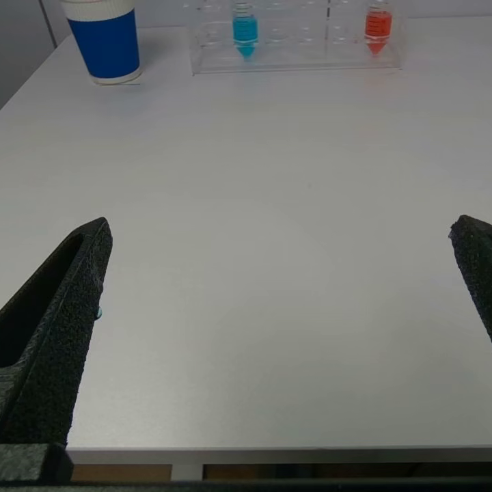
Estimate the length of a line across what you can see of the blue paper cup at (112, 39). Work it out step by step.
Actual size ~ 6.5 cm
Edge pixels: (76, 43), (137, 37)
Size in pixels = sqrt((137 - 76)**2 + (43 - 37)**2) = 61 px
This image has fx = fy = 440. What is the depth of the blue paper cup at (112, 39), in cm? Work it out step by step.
Distance from the camera = focal length * actual size / size in pixels = 440 * 6.5 / 61 = 46.9 cm
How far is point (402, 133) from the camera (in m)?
0.391
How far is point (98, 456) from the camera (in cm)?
21.1
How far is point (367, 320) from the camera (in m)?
0.252
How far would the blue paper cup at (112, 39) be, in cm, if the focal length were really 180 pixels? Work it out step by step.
Distance from the camera = focal length * actual size / size in pixels = 180 * 6.5 / 61 = 19.2 cm
